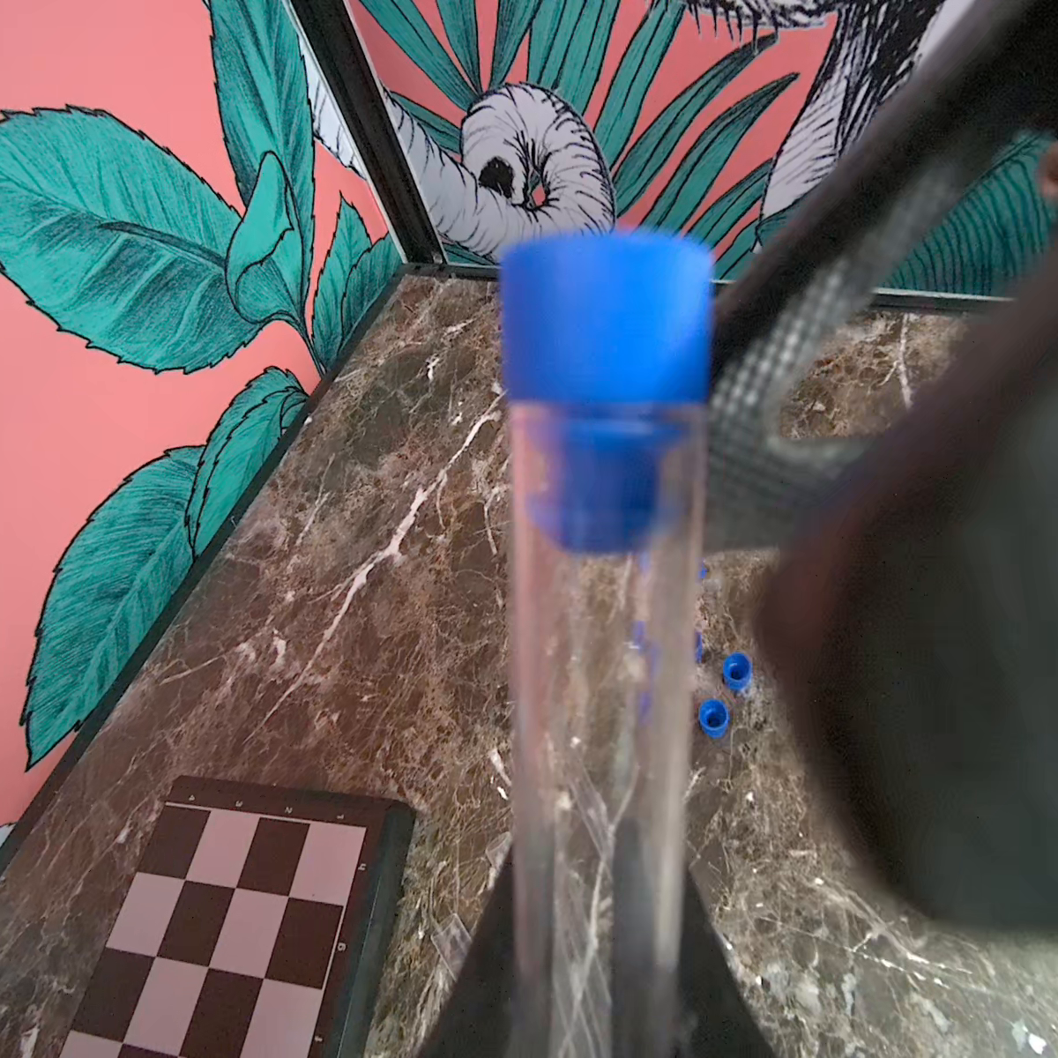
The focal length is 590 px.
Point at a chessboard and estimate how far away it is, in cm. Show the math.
Position in the image: (240, 964)
Endpoints: (117, 916), (386, 947)
Span in the image = sqrt((386 - 117)**2 + (947 - 916)**2) = 271 px
Real span ~ 14.6 cm
Depth = focal length * real span / span in the image = 590 * 14.6 / 271 = 31.8 cm
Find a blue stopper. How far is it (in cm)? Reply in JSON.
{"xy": [740, 670], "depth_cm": 33.5}
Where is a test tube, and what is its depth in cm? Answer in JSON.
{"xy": [587, 853], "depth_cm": 6.0}
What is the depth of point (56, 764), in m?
0.423
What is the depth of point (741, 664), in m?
0.333
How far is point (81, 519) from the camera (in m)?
0.418
